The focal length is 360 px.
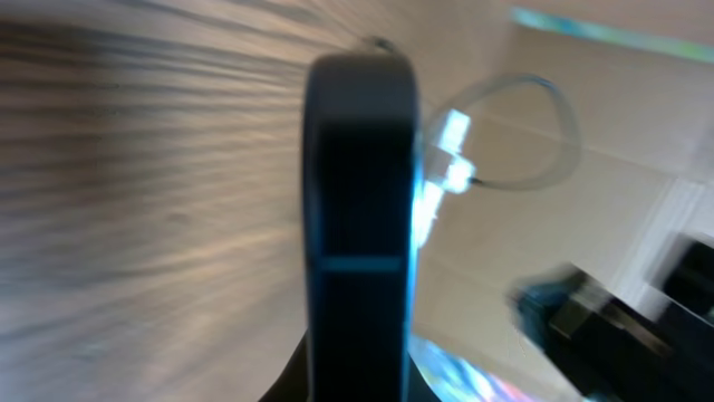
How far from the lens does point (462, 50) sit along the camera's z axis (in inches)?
18.06

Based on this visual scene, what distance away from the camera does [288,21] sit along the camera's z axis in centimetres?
16.3

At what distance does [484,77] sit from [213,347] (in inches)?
25.22

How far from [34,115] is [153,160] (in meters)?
0.038

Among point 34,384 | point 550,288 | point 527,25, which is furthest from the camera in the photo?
point 527,25

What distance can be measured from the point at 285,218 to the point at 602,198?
2.623ft

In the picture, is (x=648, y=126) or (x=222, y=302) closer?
(x=222, y=302)

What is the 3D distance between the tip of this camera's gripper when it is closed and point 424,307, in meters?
0.932

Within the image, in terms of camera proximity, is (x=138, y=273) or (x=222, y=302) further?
(x=222, y=302)

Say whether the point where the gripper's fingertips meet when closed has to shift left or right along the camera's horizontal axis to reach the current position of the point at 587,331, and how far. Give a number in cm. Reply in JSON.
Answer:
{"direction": "right", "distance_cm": 16.0}

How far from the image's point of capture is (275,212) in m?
0.214

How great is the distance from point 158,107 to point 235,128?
0.127 feet

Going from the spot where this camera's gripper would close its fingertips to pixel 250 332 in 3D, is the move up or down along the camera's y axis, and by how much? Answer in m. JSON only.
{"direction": "down", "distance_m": 0.053}

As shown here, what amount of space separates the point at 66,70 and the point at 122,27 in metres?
0.020

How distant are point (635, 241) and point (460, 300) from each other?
405mm

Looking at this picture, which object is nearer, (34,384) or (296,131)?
(34,384)

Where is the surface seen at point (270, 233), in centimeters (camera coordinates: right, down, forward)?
(-5.2, 1.9, 21.7)

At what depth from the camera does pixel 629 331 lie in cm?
24.0

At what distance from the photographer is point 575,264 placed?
0.813 meters

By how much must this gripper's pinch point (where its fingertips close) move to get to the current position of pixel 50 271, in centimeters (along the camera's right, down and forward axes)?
(-9.5, -1.2, 1.7)

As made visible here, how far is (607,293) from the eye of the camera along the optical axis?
10.06 inches

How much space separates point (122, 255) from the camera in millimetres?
132

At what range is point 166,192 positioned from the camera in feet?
0.458

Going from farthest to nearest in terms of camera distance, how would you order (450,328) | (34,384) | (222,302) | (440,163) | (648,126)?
(450,328) > (648,126) > (440,163) > (222,302) > (34,384)

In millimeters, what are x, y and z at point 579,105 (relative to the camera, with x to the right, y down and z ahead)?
(481, -209, 781)

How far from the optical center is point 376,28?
238mm

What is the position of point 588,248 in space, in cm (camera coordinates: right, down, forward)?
(51.3, 10.4, 80.0)
